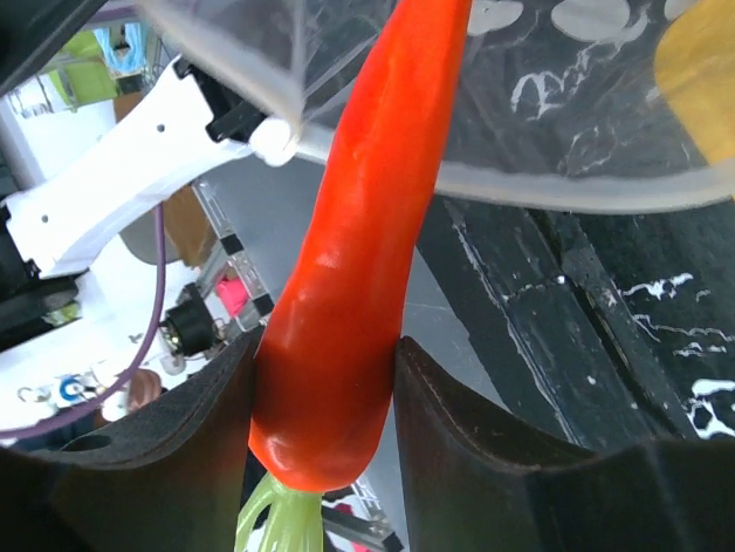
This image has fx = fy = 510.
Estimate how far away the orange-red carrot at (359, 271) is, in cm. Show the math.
Real size ≈ 3.0 cm
Edge pixels: (297, 258), (407, 282)
Apparent size = sqrt((407 - 297)^2 + (282 - 258)^2) = 113 px
Distance from the camera = focal length * real size / apparent size = 510 * 3.0 / 113 = 13.5 cm
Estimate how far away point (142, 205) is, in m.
0.36
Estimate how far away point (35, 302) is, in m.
0.40
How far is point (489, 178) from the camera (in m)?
0.18
